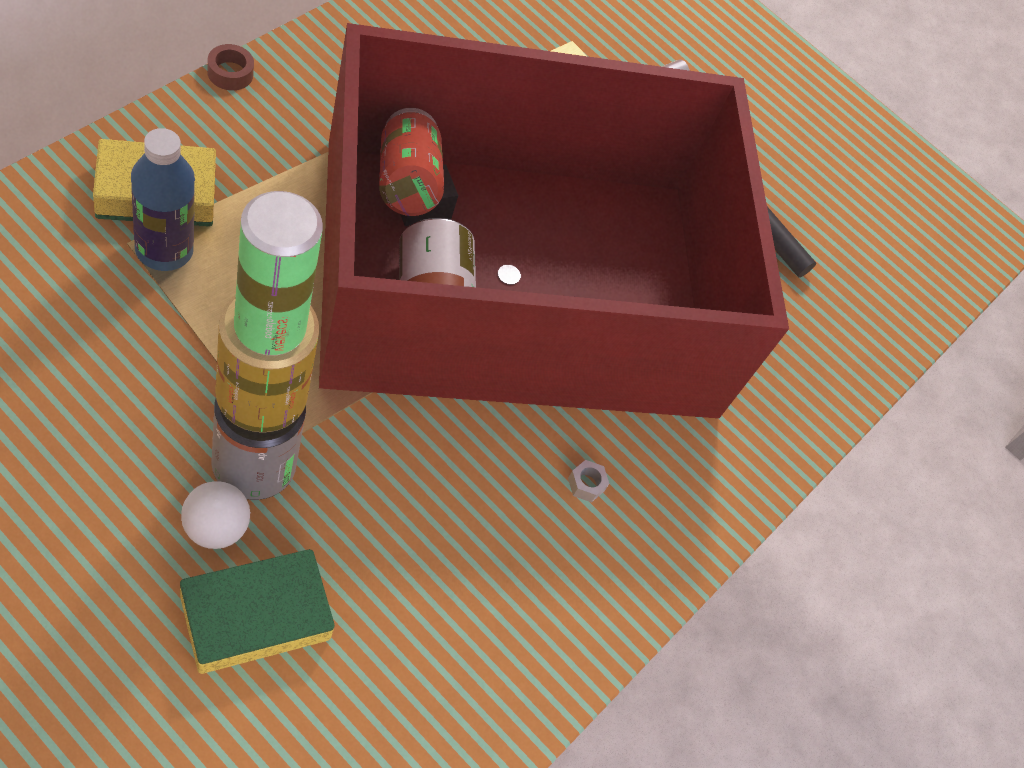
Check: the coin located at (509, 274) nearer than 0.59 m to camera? no
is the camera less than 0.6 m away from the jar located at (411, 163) no
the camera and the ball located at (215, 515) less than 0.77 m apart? no
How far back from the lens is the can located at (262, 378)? roughly 0.92 m
